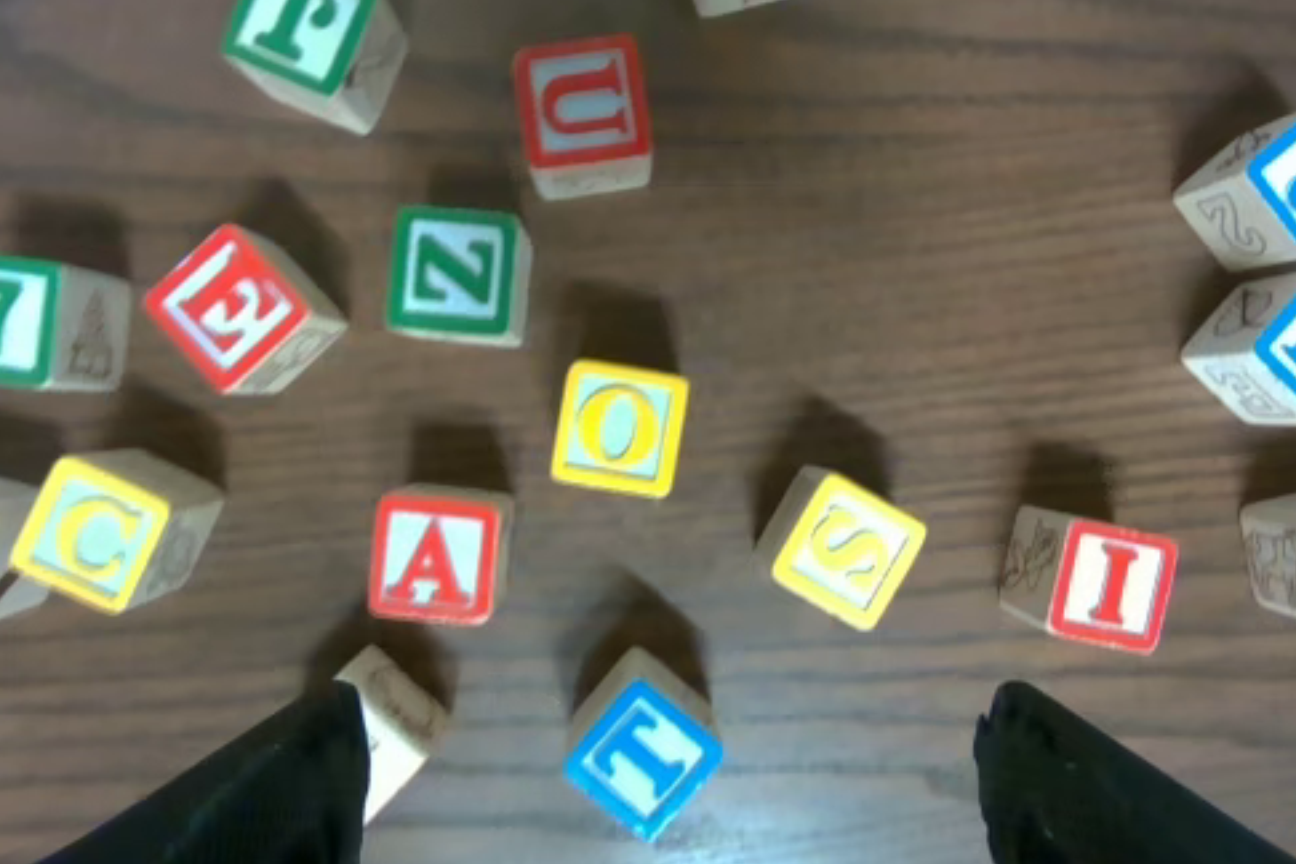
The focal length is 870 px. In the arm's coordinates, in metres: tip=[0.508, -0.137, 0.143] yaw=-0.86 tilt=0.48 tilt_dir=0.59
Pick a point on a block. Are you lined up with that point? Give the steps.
Block: at (644, 761)
Going straight down, the gripper lands at: (627, 556)
Offset right in the picture ≈ 0.003 m
Offset up in the picture ≈ -0.047 m
Picture right, in the arm's axes = (cos(yaw), sin(yaw)) = (cos(-0.86), sin(-0.86)) = (0.652, -0.758)
Picture up, in the arm's axes = (-sin(yaw), cos(yaw)) = (0.758, 0.652)
Move = offset right × picture right + offset up × picture up = 0.003 × (0.652, -0.758) + (-0.047) × (0.758, 0.652) = (-0.034, -0.033) m
Target = tip + move = (0.508, -0.137) + (-0.034, -0.033) = (0.474, -0.170) m
Length of the move = √((-0.034)² + (-0.033)²) = 0.047 m
Lined up (within 0.02 m)? 0.047 ≥ 0.02, so no
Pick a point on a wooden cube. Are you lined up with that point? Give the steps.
Wooden cube: at (110, 545)
Going straight down, the gripper lands at: (627, 556)
Offset right in the picture ≈ -0.123 m
Offset up in the picture ≈ 0.006 m
Picture right, in the arm's axes = (cos(yaw), sin(yaw)) = (cos(-0.86), sin(-0.86)) = (0.652, -0.758)
Picture up, in the arm's axes = (-sin(yaw), cos(yaw)) = (0.758, 0.652)
Move = offset right × picture right + offset up × picture up = -0.123 × (0.652, -0.758) + 0.006 × (0.758, 0.652) = (-0.076, 0.097) m
Target = tip + move = (0.508, -0.137) + (-0.076, 0.097) = (0.432, -0.040) m
Length of the move = √((-0.076)² + 0.097²) = 0.123 m
Lined up (within 0.02 m)? 0.123 ≥ 0.02, so no
